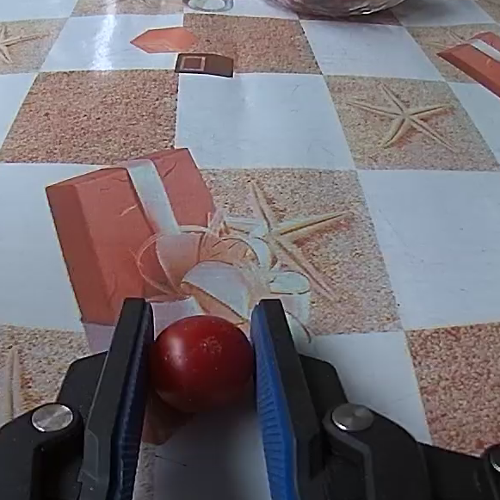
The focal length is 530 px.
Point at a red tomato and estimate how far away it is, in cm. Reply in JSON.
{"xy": [204, 354], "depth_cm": 10.7}
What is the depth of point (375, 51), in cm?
25.1
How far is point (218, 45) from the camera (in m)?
0.251
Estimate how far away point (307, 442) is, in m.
0.071
